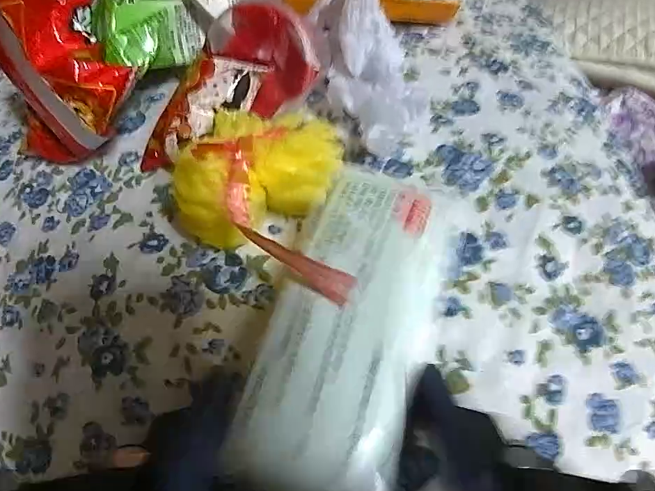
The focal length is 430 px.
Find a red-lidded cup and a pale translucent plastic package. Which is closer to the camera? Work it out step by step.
Red-lidded cup: pixel (269, 58), depth ≈ 15.5 cm
Pale translucent plastic package: pixel (344, 342), depth ≈ 10.9 cm
Comparison: 10.9 < 15.5
Answer: pale translucent plastic package
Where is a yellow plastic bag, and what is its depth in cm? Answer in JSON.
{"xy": [254, 176], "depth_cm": 13.3}
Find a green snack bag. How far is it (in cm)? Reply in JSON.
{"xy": [158, 1], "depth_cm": 16.2}
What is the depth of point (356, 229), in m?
0.126
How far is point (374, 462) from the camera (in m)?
0.094
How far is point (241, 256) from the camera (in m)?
0.147
